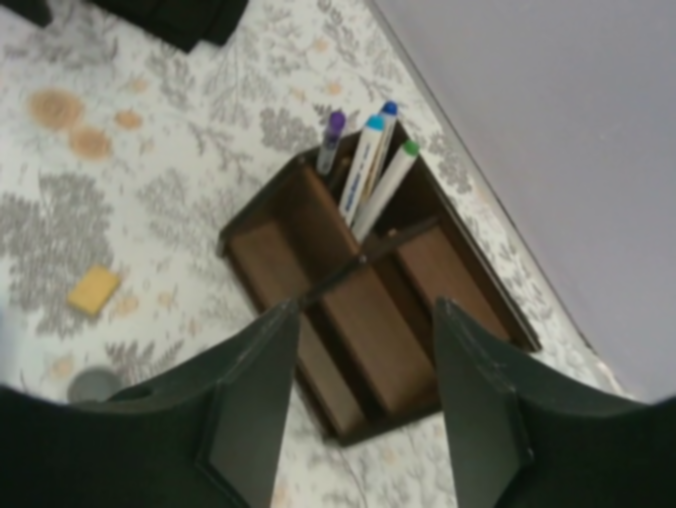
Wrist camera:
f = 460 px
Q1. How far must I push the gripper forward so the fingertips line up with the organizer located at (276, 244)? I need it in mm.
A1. 155 mm

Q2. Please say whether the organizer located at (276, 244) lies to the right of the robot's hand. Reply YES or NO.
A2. NO

